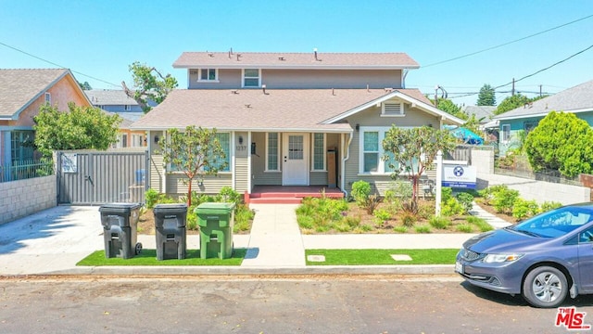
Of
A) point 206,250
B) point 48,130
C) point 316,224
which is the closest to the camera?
point 206,250

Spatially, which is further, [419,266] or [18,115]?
[18,115]

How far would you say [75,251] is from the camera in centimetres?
991

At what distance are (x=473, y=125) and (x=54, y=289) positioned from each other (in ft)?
104

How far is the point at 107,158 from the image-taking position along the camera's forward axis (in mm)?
15977

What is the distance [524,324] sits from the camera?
6059 millimetres

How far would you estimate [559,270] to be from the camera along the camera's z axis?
22.1ft

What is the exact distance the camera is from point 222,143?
16.6m

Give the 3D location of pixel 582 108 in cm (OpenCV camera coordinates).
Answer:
(1220, -251, 1978)

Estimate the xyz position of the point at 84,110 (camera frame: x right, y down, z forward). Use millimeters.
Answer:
(-9004, -2384, 19719)

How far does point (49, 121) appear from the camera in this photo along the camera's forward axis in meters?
18.2

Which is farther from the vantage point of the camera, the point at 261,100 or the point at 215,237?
the point at 261,100

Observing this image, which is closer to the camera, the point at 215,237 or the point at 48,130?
the point at 215,237

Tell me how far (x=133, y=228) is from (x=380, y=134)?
1012 centimetres

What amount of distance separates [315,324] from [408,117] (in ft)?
39.5

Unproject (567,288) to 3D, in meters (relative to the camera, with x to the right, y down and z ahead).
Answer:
(3.92, 1.75, 6.70)

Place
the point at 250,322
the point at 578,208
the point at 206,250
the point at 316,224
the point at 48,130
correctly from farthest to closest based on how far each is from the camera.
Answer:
the point at 48,130 → the point at 316,224 → the point at 206,250 → the point at 578,208 → the point at 250,322

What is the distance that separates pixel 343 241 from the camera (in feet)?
36.0

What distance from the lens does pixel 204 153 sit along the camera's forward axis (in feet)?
42.6

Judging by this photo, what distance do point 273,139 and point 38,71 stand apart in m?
12.7

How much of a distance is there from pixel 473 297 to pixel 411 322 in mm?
1645

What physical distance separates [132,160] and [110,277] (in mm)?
8383

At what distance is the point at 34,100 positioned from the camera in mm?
19391
